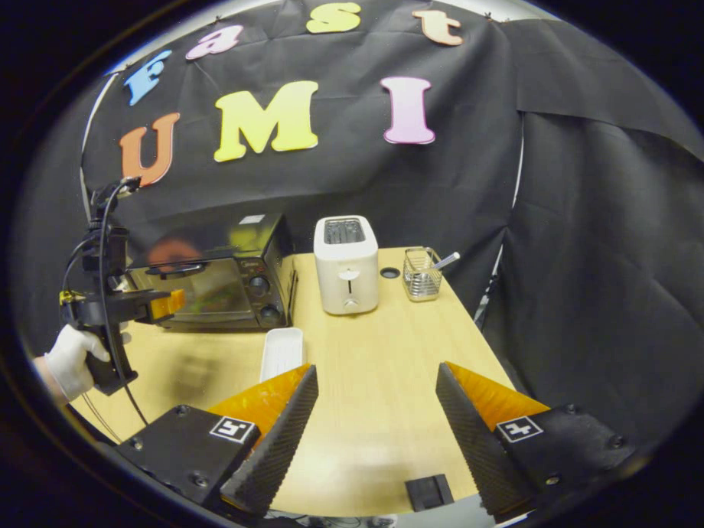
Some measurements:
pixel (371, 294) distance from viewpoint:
49.8 cm
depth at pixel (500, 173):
71.3 cm
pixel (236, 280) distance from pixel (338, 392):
28.1 cm
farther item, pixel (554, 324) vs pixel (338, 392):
pixel (554, 324)
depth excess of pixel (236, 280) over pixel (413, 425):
12.3 cm
